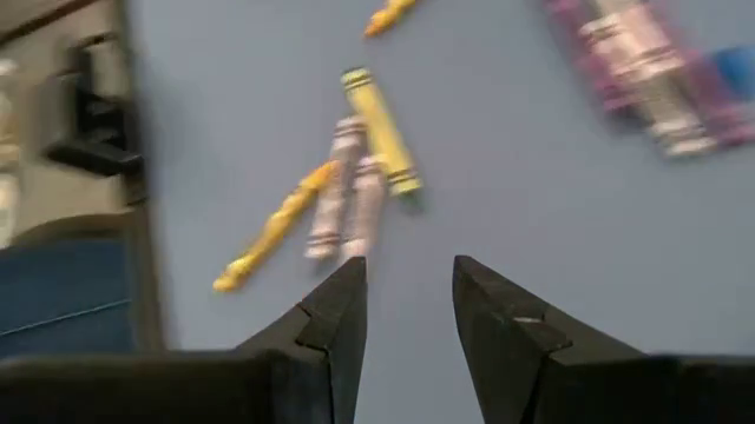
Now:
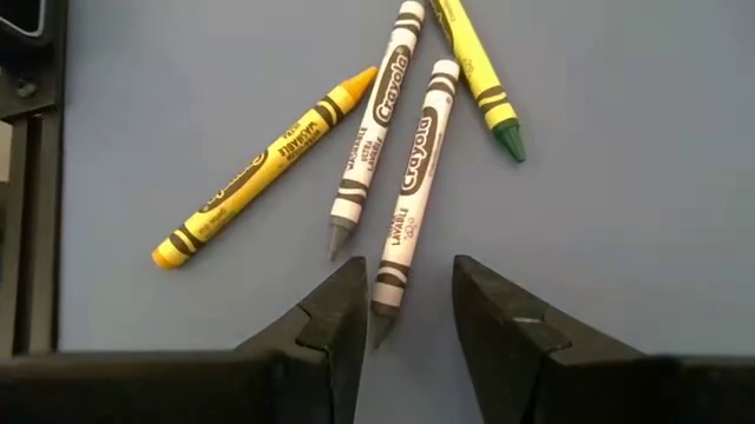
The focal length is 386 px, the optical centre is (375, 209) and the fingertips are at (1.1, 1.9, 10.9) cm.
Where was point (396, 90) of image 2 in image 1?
[347, 174]
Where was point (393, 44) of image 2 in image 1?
[341, 146]
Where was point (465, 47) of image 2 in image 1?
[384, 146]
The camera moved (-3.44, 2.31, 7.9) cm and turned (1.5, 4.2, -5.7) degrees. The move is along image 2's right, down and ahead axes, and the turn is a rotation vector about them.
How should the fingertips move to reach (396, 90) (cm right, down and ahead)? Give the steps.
Same point in image 1: (347, 174)
Lens distortion: small
Without the rotation = (347, 174) rotated by (-1.5, -4.2, 5.7) degrees = (322, 180)
Shift in y = 180 − 90 = 90 px
Pixels from centre = 180 − 209 = -29 px
Depth = (focal length × move down − pixels from centre × move ahead) ÷ shift = (386 × 2.31 − (-29) × 7.9) ÷ 90 = (891.66 − (-229.1)) ÷ 90 = 1120.76 ÷ 90 = 12.5 cm
Right of the camera = (x − centre x) × depth ÷ focal length = (396 − 375) × 12.5 ÷ 386 = 0.7 cm
Down from the camera = (y − centre y) × depth ÷ focal length = (90 − 209) × 12.5 ÷ 386 = -3.9 cm
From the fingertips = (right, down, depth) − fingertips = (0.7, -3.9, 12.5) − (1.1, 1.9, 10.9) = (-0.4, -5.8, 1.6) cm
Would the fingertips close on that exact spot? no
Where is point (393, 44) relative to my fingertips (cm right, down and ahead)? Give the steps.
Same point in image 1: (341, 146)
Lens distortion: small
Without the rotation = (341, 146) rotated by (-1.5, -4.2, 5.7) degrees = (318, 151)
Shift in y = 151 − 44 = 107 px
Pixels from centre = 151 − 209 = -58 px
Depth = (focal length × move down − pixels from centre × move ahead) ÷ shift = (386 × 2.31 − (-58) × 7.9) ÷ 107 = (891.66 − (-458.2)) ÷ 107 = 1349.86 ÷ 107 = 12.6 cm
Right of the camera = (x − centre x) × depth ÷ focal length = (393 − 375) × 12.6 ÷ 386 = 0.6 cm
Down from the camera = (y − centre y) × depth ÷ focal length = (44 − 209) × 12.6 ÷ 386 = -5.4 cm
From the fingertips = (right, down, depth) − fingertips = (0.6, -5.4, 12.6) − (1.1, 1.9, 10.9) = (-0.5, -7.3, 1.7) cm
Would the fingertips close on that exact spot? no
